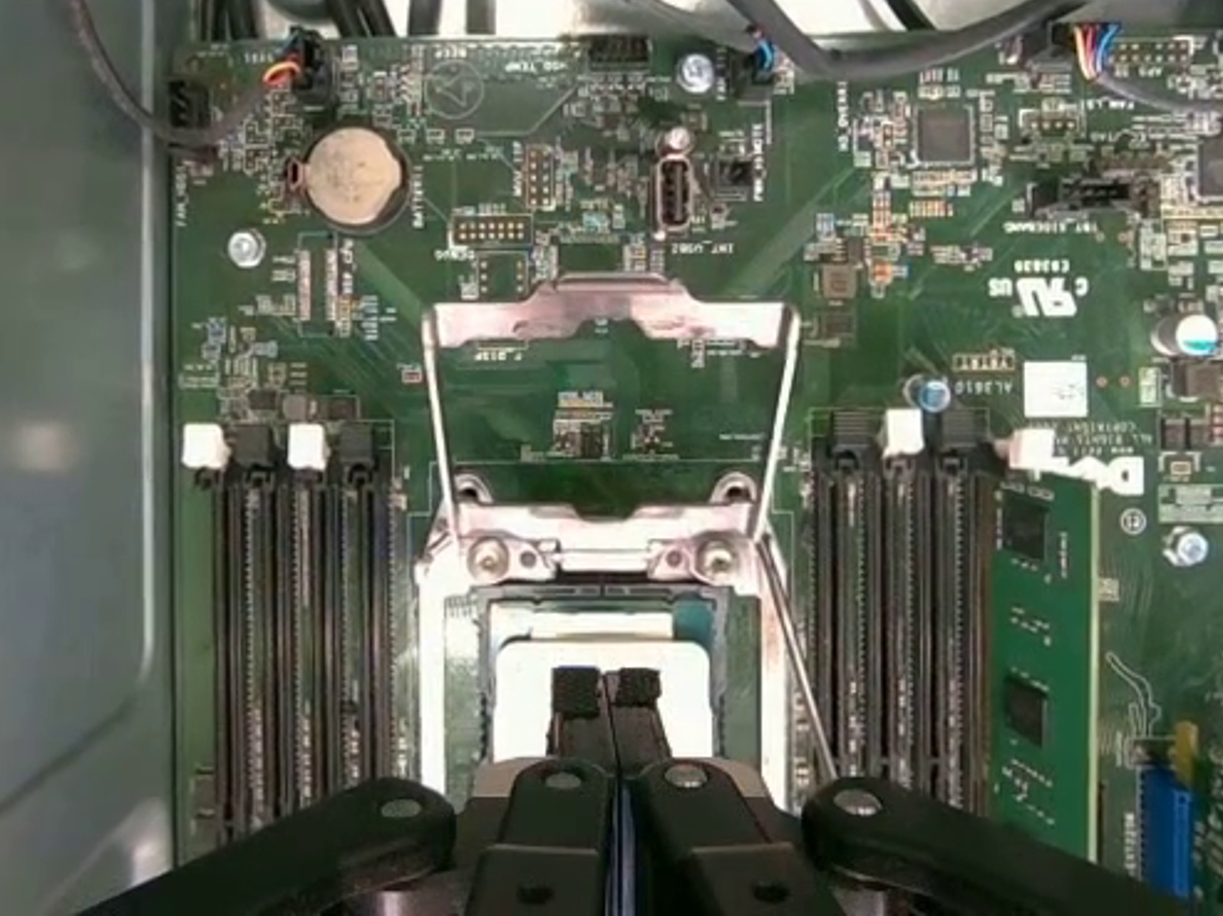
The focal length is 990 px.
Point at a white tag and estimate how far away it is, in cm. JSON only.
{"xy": [1055, 388], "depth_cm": 20.2}
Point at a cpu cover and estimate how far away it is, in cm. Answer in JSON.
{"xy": [537, 316], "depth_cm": 20.0}
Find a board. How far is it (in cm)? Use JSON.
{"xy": [504, 122], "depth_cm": 20.6}
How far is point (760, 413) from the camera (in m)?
0.20
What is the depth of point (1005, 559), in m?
0.19
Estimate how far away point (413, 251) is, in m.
0.21
